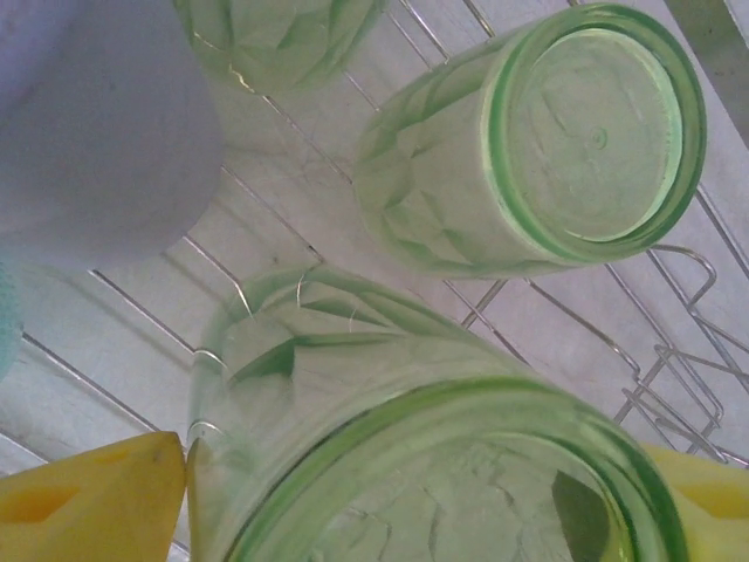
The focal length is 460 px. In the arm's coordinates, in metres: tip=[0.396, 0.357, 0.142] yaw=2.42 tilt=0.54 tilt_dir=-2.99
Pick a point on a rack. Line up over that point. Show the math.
Rack: at (687, 424)
Spot straight below the gripper: (276, 348)
Gap right in the picture ≈ 0.265 m
Gap up in the picture ≈ -0.072 m
Picture right, in the arm's axes = (cos(yaw), sin(yaw)) = (cos(2.42), sin(2.42)) = (-0.751, 0.661)
Picture up, in the arm's axes = (-sin(yaw), cos(yaw)) = (-0.661, -0.751)
Move = gap right × picture right + gap up × picture up = 0.265 × (-0.751, 0.661) + (-0.072) × (-0.661, -0.751) = (-0.151, 0.229) m
Goal = tip + move = (0.396, 0.357) + (-0.151, 0.229) = (0.245, 0.586) m
Distance to move = √((-0.151)² + 0.229²) = 0.274 m
Lined up already (within 0.02 m)? 0.274 ≥ 0.02, so no
